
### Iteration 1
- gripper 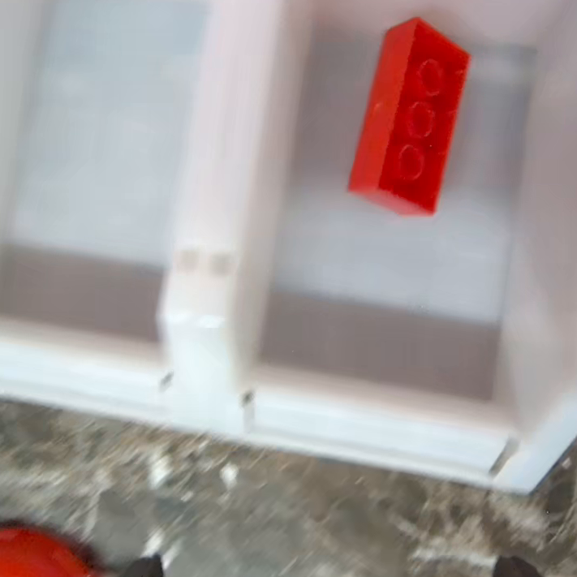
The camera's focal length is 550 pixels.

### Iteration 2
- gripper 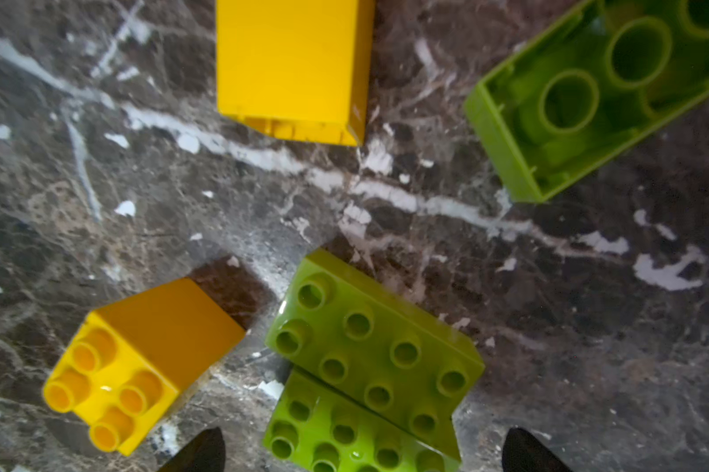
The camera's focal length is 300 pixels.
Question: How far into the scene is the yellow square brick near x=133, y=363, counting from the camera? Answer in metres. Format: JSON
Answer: {"value_m": 0.082}

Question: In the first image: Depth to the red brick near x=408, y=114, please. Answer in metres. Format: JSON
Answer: {"value_m": 0.208}

